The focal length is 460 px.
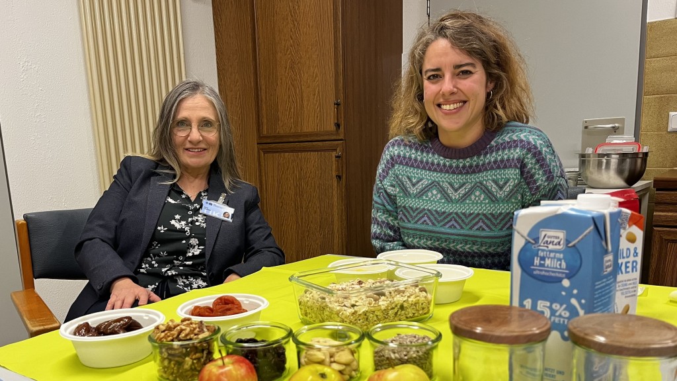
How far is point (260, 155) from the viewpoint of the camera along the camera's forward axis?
3.44m

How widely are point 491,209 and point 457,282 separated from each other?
0.55 m

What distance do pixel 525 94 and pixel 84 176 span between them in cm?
261

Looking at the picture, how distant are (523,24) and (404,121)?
6.06 feet

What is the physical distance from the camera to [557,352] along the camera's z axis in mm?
592

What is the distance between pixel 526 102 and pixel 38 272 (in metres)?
1.93

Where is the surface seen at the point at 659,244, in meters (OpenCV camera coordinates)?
(1.57, 0.26, 2.27)

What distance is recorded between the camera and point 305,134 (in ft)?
10.4

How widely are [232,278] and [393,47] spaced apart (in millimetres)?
2443

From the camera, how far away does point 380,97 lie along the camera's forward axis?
10.8ft

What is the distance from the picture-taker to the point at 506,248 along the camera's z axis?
1505 mm

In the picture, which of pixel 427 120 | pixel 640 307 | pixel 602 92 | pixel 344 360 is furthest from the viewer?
pixel 602 92

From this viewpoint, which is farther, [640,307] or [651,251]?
[651,251]

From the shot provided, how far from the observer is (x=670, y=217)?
222 centimetres

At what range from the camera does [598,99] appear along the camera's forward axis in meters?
2.86

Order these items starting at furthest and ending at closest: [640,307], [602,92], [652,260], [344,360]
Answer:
[602,92] → [652,260] → [640,307] → [344,360]

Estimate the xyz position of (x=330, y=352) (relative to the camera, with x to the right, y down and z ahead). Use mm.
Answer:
(-11, 233, 664)

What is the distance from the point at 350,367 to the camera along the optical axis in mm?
672

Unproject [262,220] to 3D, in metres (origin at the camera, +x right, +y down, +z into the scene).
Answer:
(-0.31, 0.12, 1.89)

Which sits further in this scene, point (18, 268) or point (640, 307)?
point (18, 268)

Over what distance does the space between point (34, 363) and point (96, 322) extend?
0.11 m

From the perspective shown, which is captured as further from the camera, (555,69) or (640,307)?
(555,69)

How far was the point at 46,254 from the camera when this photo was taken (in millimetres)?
1720
